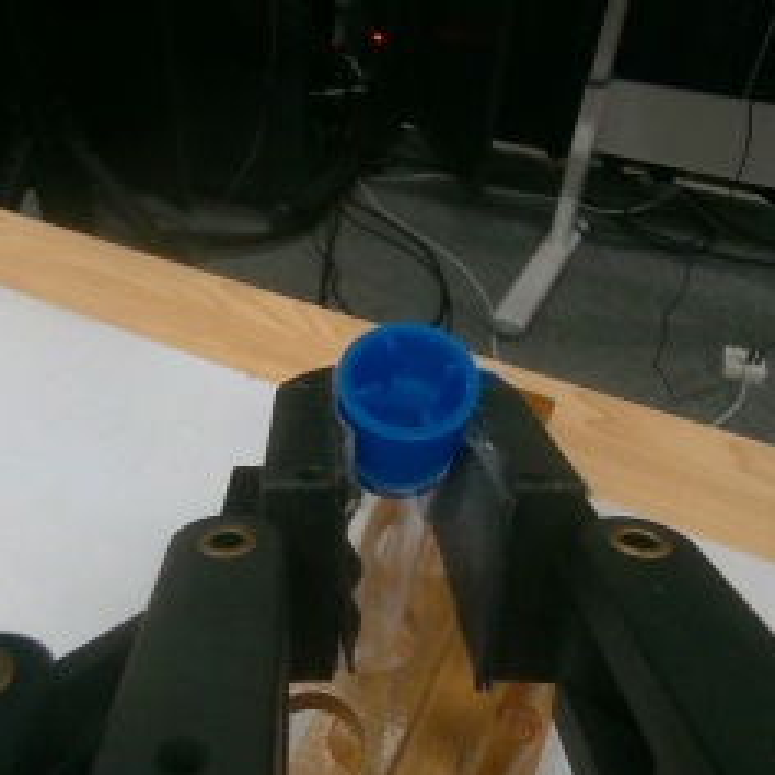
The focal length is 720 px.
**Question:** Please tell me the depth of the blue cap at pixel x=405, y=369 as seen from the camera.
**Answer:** Roughly 9.0 cm

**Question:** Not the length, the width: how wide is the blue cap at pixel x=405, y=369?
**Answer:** Roughly 1.5 cm

